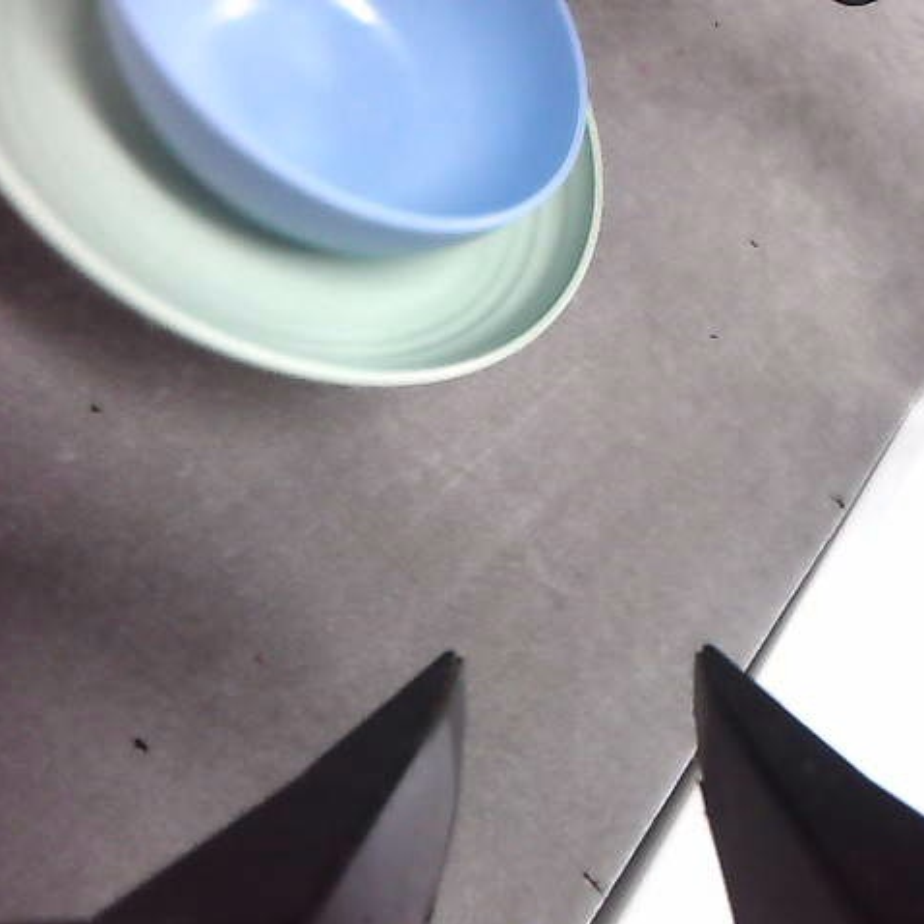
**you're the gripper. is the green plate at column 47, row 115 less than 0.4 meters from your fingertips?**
Yes

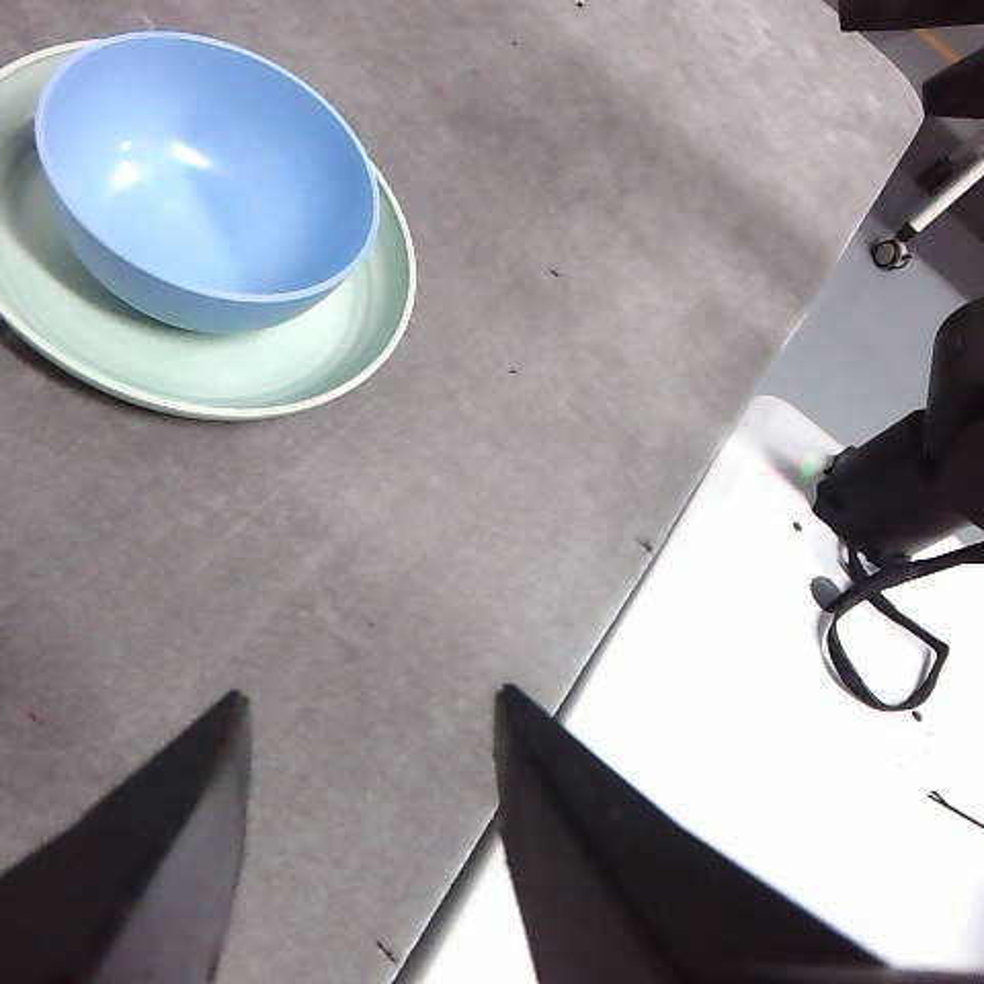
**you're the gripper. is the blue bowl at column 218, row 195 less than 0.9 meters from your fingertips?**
Yes

